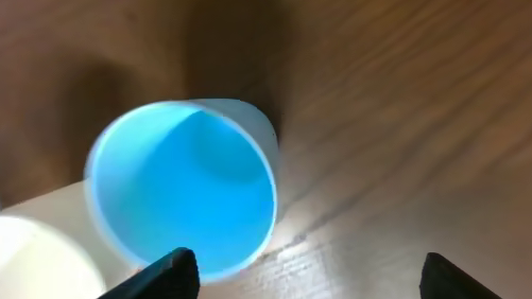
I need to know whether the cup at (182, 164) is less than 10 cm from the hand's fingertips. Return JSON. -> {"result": false}
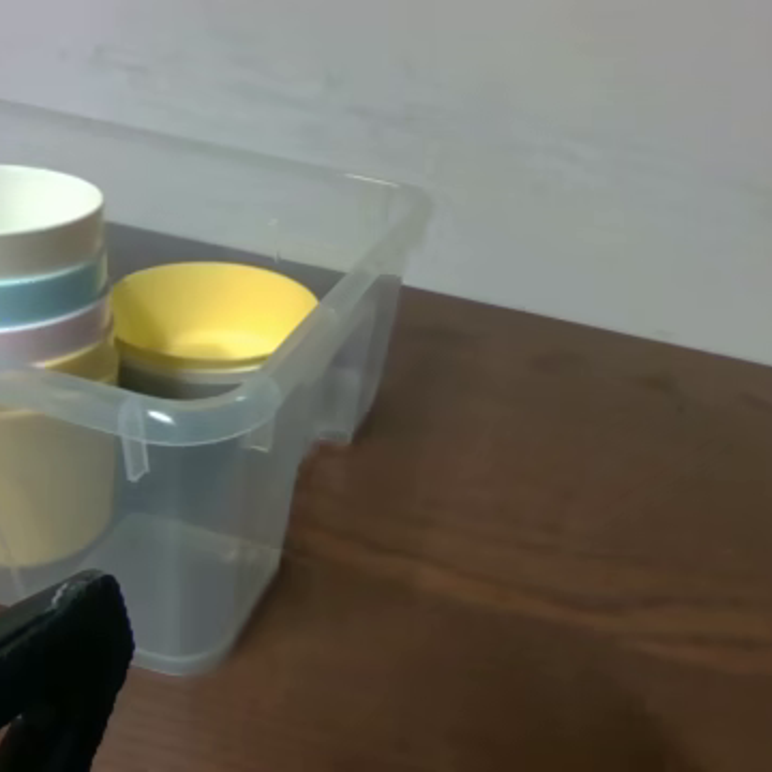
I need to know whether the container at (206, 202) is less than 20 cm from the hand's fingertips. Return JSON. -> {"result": false}
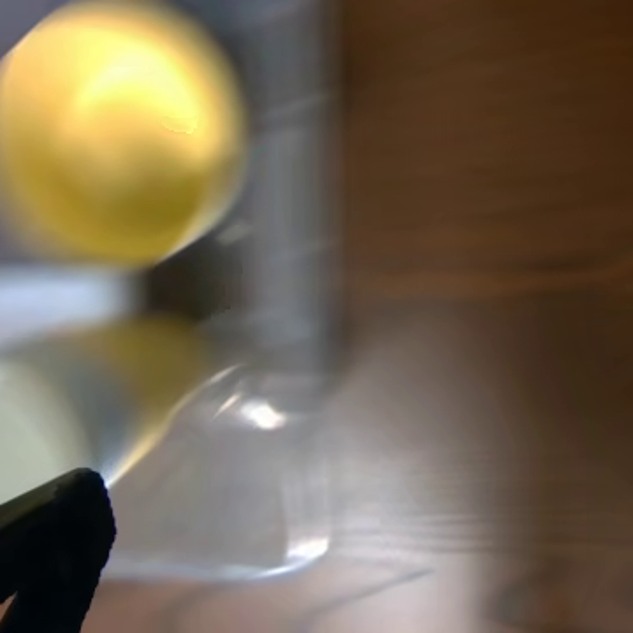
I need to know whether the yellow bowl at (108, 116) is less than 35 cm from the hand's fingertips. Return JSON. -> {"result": true}
